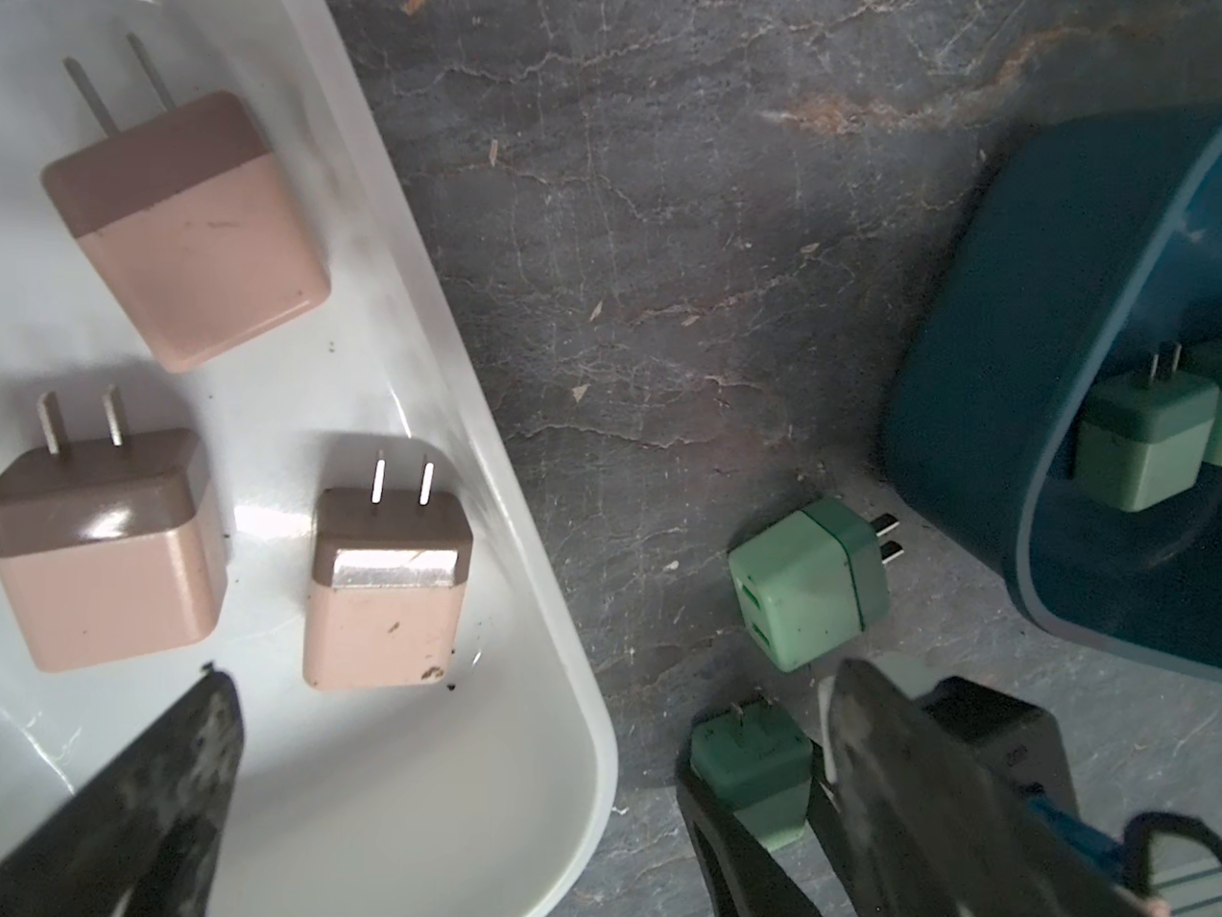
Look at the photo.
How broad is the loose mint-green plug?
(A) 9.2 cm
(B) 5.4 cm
B
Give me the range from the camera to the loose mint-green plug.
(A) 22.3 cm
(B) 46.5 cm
A
